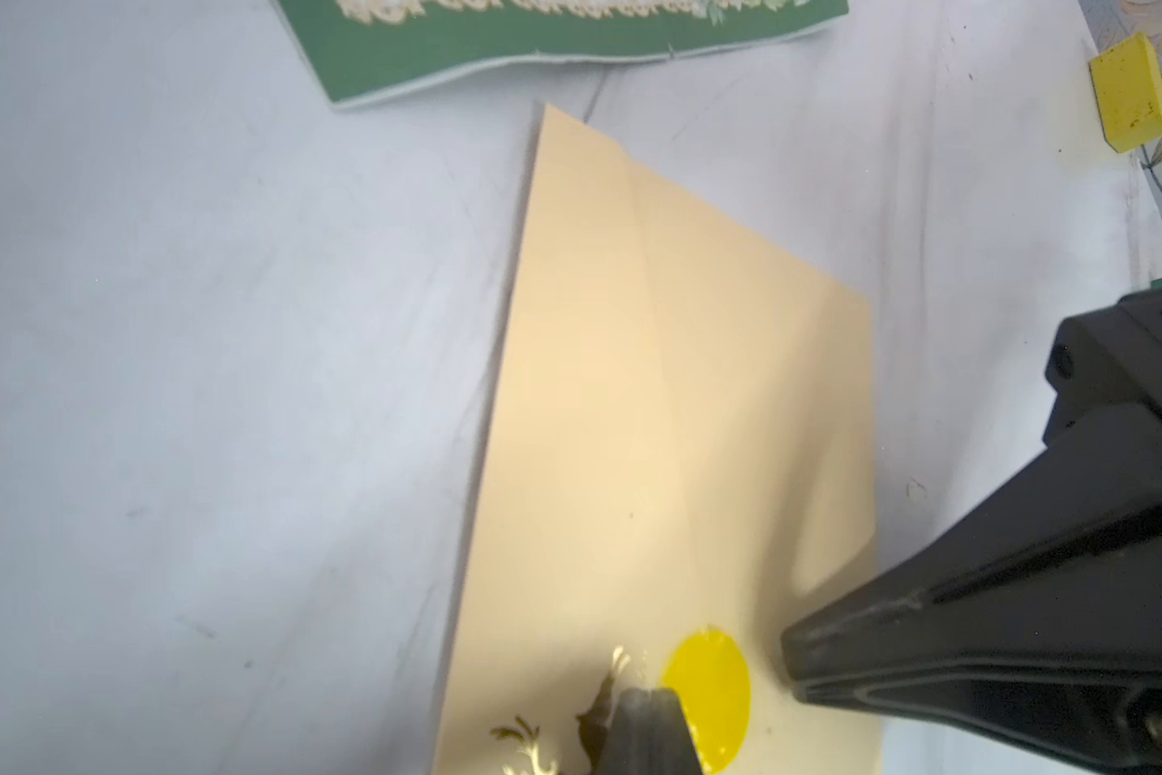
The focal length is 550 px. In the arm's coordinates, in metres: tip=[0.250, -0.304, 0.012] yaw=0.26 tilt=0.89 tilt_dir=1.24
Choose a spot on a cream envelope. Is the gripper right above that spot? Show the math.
Cream envelope: pixel (680, 445)
Going straight down, the gripper lands at: (641, 718)
Gap right in the image ≈ 0.008 m
Gap up in the image ≈ 0.047 m
Image right, in the arm's axes = (cos(yaw), sin(yaw)) = (cos(0.26), sin(0.26)) = (0.966, 0.257)
Image up, in the arm's axes = (-sin(yaw), cos(yaw)) = (-0.257, 0.966)
Move = gap right · image right + gap up · image up = 0.008 · (0.966, 0.257) + 0.047 · (-0.257, 0.966) = (-0.004, 0.047) m
Target = tip + move = (0.250, -0.304) + (-0.004, 0.047) = (0.246, -0.257) m
Distance to move = √((-0.004)² + 0.047²) = 0.047 m
Lined up (within 0.02 m)? 0.047 ≥ 0.02, so no
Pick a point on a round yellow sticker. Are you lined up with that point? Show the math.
Round yellow sticker: pixel (711, 699)
Going straight down, the gripper lands at: (641, 718)
Gap right in the image ≈ 0.017 m
Gap up in the image ≈ 0.001 m
Image right, in the arm's axes = (cos(yaw), sin(yaw)) = (cos(0.26), sin(0.26)) = (0.966, 0.257)
Image up, in the arm's axes = (-sin(yaw), cos(yaw)) = (-0.257, 0.966)
Move = gap right · image right + gap up · image up = 0.017 · (0.966, 0.257) + 0.001 · (-0.257, 0.966) = (0.016, 0.005) m
Target = tip + move = (0.250, -0.304) + (0.016, 0.005) = (0.266, -0.299) m
Distance to move = √(0.016² + 0.005²) = 0.017 m
Lined up (within 0.02 m)? 0.017 < 0.02, so yes
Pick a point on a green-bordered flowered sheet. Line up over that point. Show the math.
Green-bordered flowered sheet: pixel (555, 32)
Going straight down, the gripper lands at: (641, 718)
Gap right in the image ≈ -0.024 m
Gap up in the image ≈ 0.124 m
Image right, in the arm's axes = (cos(yaw), sin(yaw)) = (cos(0.26), sin(0.26)) = (0.966, 0.257)
Image up, in the arm's axes = (-sin(yaw), cos(yaw)) = (-0.257, 0.966)
Move = gap right · image right + gap up · image up = -0.024 · (0.966, 0.257) + 0.124 · (-0.257, 0.966) = (-0.055, 0.114) m
Target = tip + move = (0.250, -0.304) + (-0.055, 0.114) = (0.195, -0.190) m
Distance to move = √((-0.055)² + 0.114²) = 0.127 m
Lined up already (within 0.02 m)? 0.127 ≥ 0.02, so no
